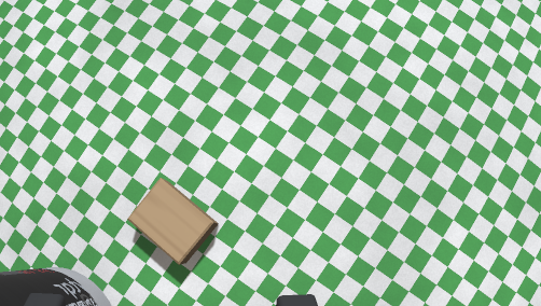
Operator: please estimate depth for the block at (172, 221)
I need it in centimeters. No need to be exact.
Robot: 19 cm
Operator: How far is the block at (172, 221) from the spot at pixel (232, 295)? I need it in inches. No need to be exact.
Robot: 2 in
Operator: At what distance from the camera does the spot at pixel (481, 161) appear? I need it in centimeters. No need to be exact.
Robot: 21 cm
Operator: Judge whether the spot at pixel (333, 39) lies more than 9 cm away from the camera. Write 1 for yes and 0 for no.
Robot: 1
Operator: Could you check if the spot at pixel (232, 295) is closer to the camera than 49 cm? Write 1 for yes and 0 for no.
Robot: 1
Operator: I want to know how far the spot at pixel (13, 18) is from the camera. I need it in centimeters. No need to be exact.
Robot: 24 cm
